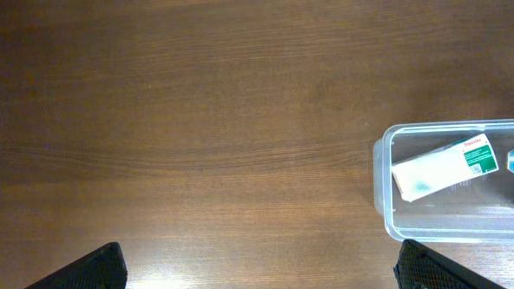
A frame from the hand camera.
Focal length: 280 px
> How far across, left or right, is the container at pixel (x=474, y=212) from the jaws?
Estimate: 11.7 inches to the right.
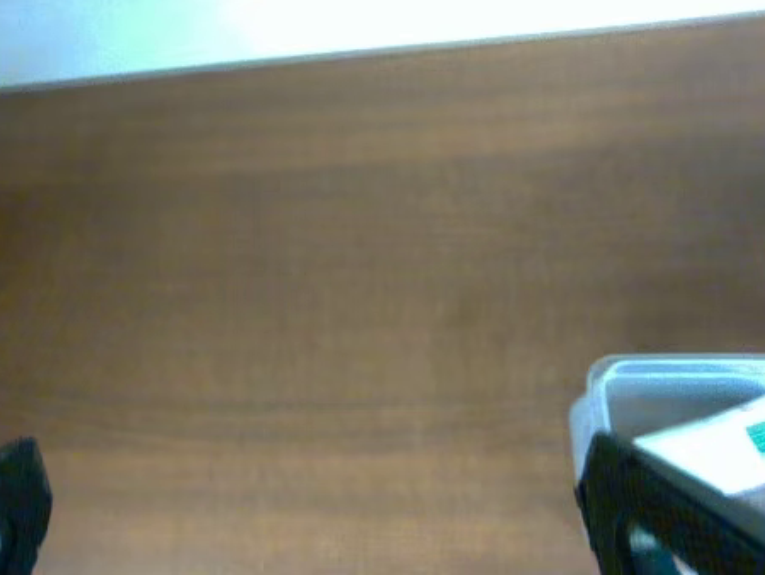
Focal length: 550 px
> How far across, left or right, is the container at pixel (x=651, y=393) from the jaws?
Estimate: 10.2 inches to the right.
